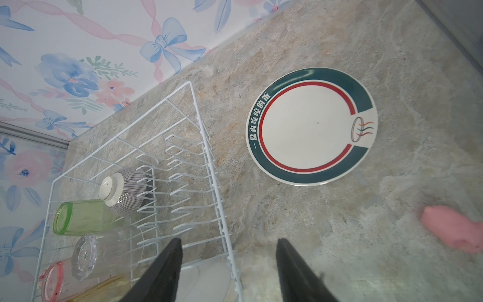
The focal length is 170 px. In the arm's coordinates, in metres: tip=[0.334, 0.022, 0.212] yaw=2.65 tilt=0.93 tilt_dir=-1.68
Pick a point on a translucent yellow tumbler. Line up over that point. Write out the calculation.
Translucent yellow tumbler: at (105, 287)
Where the gripper would land: (286, 229)
Error right in the image ~ -0.340 m
Error up in the image ~ -0.098 m
Image right, in the arm's axes = (cos(yaw), sin(yaw)) = (cos(2.65), sin(2.65)) = (-0.882, 0.472)
Image up, in the arm's axes = (-sin(yaw), cos(yaw)) = (-0.472, -0.882)
Move = error right * image right + error up * image up = -0.340 * (-0.882, 0.472) + (-0.098) * (-0.472, -0.882) = (0.346, -0.074) m
New position = tip + move = (0.334, 0.022) + (0.346, -0.074) = (0.680, -0.052) m
Distance to move = sqrt(0.346**2 + (-0.074)**2) = 0.354 m
Lined up to begin with (within 0.02 m)? 0.354 >= 0.02, so no
